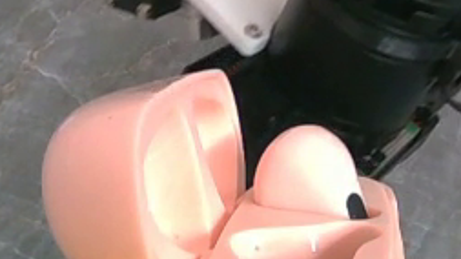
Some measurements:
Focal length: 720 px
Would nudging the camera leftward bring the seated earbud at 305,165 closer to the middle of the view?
no
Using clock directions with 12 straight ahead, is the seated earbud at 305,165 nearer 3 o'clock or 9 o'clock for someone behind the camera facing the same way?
3 o'clock
